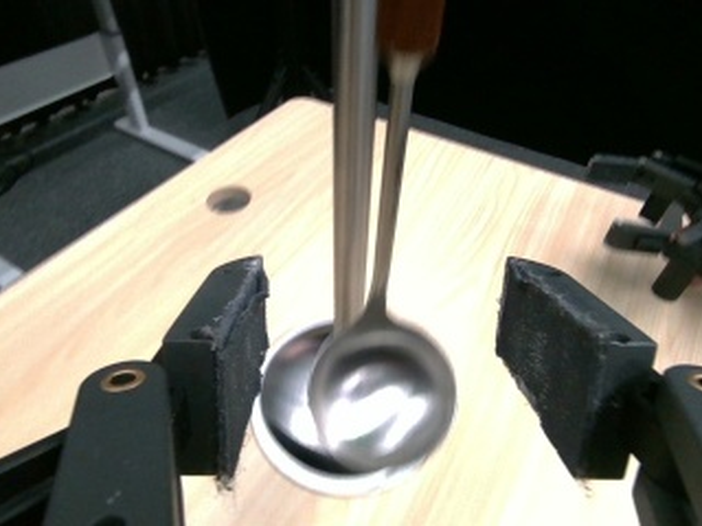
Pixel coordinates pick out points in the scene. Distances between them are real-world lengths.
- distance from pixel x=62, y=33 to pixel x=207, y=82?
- 0.64 m
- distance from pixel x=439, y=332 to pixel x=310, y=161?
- 0.30 m
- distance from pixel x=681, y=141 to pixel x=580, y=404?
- 1.45 m
